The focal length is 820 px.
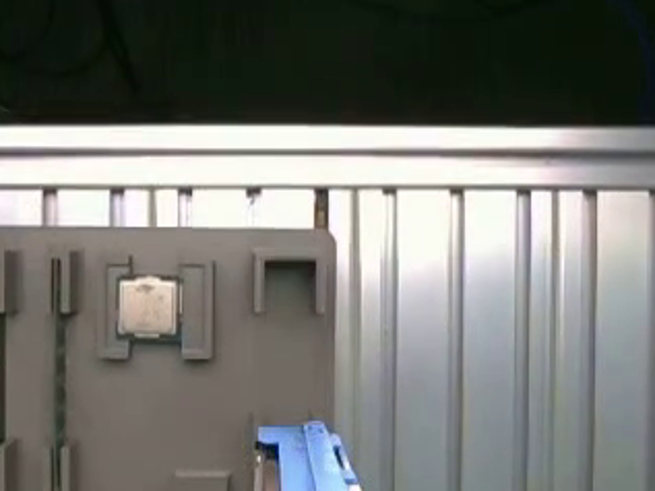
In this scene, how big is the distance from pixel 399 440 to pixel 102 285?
0.19 m

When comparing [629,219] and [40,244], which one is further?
[629,219]

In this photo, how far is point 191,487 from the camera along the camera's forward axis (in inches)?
16.59

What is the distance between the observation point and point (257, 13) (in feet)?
4.29

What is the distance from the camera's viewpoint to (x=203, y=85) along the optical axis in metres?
1.30

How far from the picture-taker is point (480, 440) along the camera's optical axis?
1.579ft

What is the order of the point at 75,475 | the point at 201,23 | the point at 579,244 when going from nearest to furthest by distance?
the point at 75,475 → the point at 579,244 → the point at 201,23

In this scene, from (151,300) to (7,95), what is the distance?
0.96 meters

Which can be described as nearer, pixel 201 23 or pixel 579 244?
pixel 579 244

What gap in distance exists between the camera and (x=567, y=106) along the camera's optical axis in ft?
4.41

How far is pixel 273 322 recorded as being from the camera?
467mm

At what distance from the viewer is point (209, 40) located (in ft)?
4.26

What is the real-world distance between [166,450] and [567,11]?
3.660 ft

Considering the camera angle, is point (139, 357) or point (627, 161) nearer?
point (139, 357)

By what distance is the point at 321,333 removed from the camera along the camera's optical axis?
18.55 inches

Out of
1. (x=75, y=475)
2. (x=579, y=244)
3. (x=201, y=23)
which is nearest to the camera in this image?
(x=75, y=475)

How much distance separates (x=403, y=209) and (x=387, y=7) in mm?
911

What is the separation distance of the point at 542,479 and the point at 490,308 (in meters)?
0.11

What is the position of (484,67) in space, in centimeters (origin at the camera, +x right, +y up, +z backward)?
(24.6, 28.1, -133.4)

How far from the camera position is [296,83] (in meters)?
1.31

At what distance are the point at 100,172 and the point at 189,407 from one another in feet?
0.48

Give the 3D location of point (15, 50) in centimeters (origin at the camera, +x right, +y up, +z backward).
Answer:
(-49.2, 30.7, -127.8)

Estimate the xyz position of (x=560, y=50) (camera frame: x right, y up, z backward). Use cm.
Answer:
(36.8, 30.8, -134.4)
